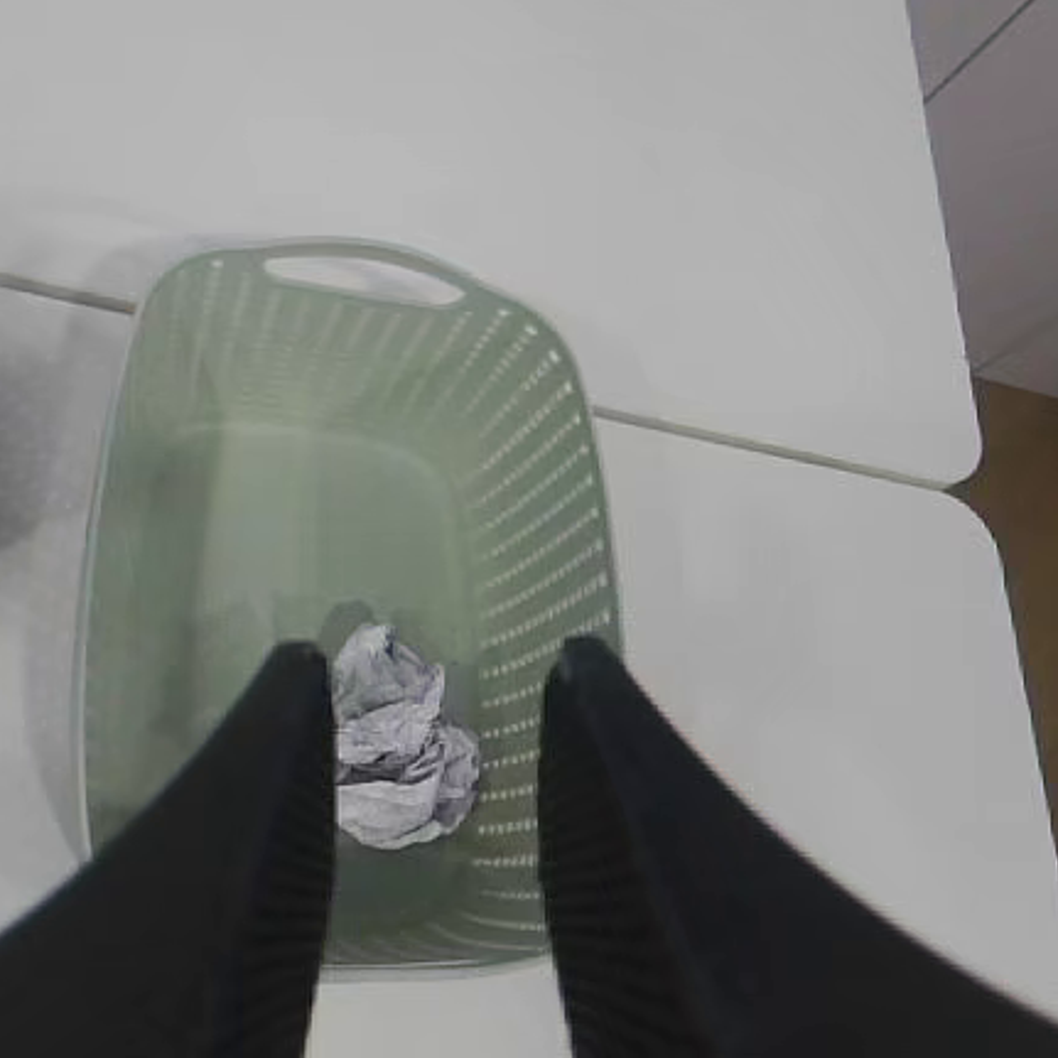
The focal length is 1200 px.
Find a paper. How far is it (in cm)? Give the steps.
Position in the image: (403, 742)
Endpoints: (402, 642), (412, 845)
Size in the image = sqrt((412 - 402)^2 + (845 - 642)^2) = 203 px
Physical size: about 6.6 cm
Depth = focal length * physical size / size in the image = 1200 * 6.6 / 203 = 39.0 cm
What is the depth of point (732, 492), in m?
0.519
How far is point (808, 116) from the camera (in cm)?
64.3
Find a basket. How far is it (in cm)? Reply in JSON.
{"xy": [146, 492], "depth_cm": 42.3}
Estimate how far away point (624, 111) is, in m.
0.597
